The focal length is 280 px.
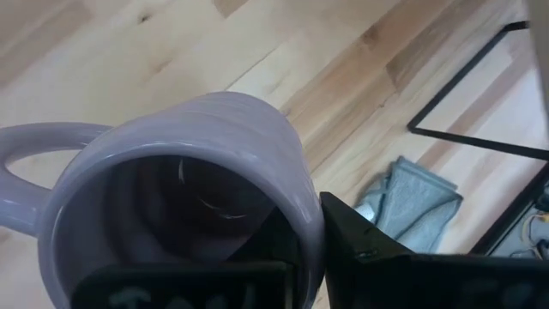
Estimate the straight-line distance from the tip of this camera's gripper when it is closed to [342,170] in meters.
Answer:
0.21

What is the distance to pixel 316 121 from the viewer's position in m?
0.28

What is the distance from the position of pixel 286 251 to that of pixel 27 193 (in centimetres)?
8.5

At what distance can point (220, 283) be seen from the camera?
3.6 cm

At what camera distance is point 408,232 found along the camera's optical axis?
1.167 ft

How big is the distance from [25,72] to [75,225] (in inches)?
6.17

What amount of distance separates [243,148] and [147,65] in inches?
6.79

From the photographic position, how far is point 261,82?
249 millimetres

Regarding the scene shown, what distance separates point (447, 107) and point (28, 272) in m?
0.46

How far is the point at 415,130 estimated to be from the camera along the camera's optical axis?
1.072 ft

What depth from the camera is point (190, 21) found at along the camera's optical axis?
215 mm

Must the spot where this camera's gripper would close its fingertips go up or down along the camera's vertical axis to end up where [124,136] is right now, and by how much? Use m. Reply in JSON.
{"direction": "up", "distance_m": 0.024}

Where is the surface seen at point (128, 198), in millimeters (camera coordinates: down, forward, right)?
(18, 117, -62)

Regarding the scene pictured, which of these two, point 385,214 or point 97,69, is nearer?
point 97,69

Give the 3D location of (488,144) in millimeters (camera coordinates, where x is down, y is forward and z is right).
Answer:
(-10, 252, 194)

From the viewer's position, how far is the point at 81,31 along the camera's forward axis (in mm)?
190

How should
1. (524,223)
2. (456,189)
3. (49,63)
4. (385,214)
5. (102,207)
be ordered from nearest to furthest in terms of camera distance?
(102,207) → (49,63) → (385,214) → (456,189) → (524,223)

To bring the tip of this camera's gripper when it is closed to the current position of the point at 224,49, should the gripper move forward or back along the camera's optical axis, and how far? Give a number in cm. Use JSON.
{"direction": "forward", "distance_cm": 12.1}

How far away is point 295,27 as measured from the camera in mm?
250

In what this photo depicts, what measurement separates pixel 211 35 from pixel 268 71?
0.06 metres

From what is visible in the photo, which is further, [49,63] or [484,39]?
[484,39]

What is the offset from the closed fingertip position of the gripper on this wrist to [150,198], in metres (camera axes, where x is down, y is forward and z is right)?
(0.002, 0.020, -0.069)

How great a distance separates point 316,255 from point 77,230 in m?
0.08

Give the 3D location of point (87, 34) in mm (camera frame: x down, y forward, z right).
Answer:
(-84, 191, -130)

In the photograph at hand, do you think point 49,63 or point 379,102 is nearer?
point 49,63

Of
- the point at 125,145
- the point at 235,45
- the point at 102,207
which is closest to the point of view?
the point at 125,145

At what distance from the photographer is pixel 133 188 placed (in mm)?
119
